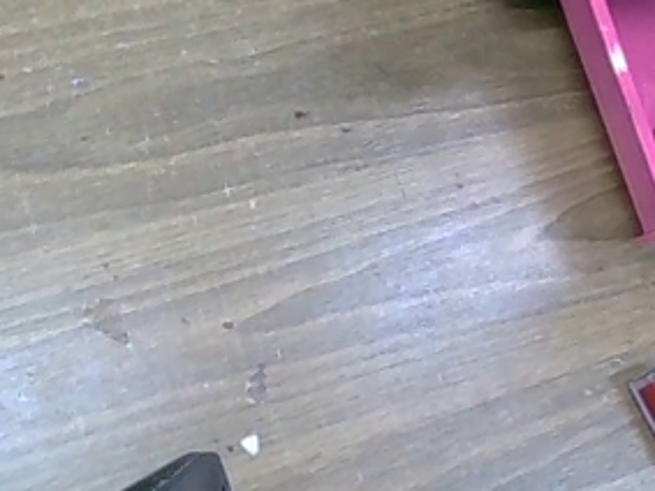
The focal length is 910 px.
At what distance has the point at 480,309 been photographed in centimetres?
28.0

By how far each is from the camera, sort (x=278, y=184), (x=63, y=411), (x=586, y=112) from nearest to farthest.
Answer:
(x=63, y=411)
(x=278, y=184)
(x=586, y=112)

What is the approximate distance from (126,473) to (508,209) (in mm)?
140

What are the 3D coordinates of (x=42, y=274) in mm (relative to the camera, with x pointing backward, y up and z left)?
(-265, -9, 77)

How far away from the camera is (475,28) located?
0.30 metres

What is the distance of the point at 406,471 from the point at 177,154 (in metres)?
0.11

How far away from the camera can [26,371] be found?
0.26 meters

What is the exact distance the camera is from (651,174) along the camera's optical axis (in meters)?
0.26

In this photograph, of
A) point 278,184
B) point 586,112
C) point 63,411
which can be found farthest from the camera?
point 586,112

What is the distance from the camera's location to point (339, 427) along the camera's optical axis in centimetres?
26.5

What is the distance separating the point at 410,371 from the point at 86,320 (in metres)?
0.09

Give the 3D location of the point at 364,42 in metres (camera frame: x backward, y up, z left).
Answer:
(-0.298, 0.063, -0.012)

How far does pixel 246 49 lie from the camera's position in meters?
0.29

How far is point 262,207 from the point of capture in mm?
279

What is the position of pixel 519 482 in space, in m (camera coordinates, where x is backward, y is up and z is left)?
(-0.267, -0.072, -0.058)

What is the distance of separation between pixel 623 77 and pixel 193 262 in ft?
0.45

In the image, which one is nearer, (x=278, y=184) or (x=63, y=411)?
(x=63, y=411)

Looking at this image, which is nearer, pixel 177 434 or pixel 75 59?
pixel 177 434

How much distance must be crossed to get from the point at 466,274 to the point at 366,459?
0.07 m

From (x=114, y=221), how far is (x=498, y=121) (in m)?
0.12

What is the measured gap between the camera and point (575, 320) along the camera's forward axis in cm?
28.4

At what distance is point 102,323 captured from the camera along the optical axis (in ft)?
0.86

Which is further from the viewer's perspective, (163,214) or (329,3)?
(329,3)
